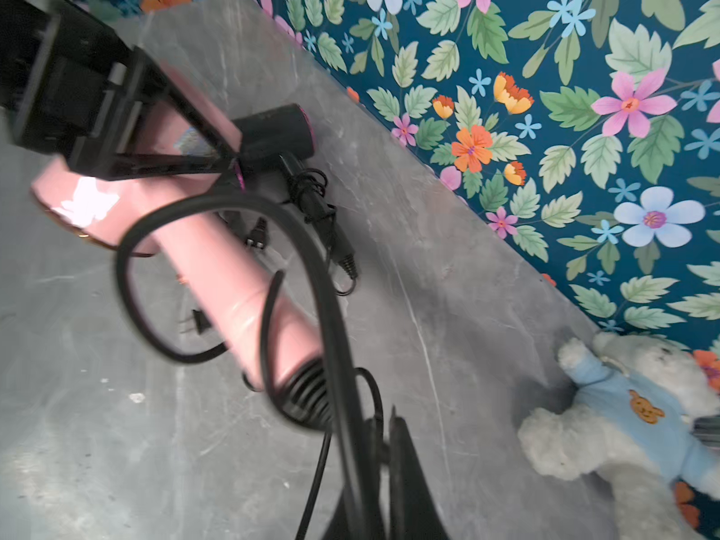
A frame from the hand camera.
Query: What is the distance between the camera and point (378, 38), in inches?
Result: 18.9
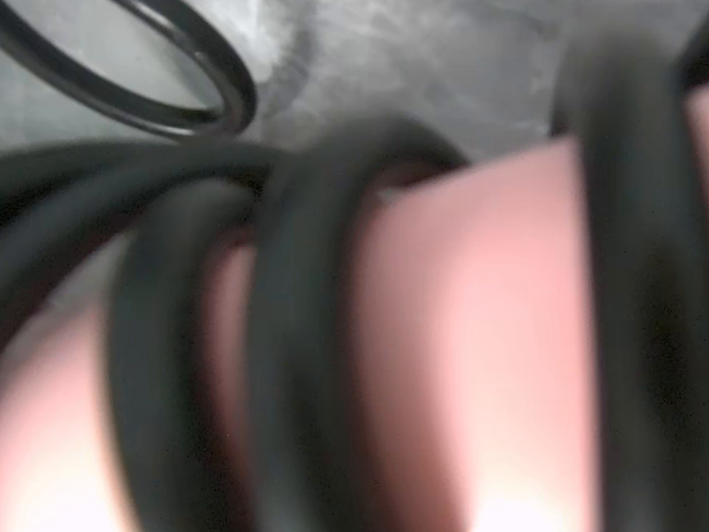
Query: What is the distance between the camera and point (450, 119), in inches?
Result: 3.3
